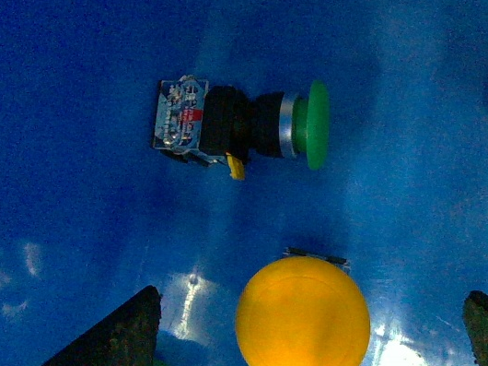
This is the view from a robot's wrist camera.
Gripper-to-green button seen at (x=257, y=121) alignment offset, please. For the TCP to aim directly at the green button seen at (x=257, y=121), the required in-plane correction is 1.5 cm left and 2.9 cm up.
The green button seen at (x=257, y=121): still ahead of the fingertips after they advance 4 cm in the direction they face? yes
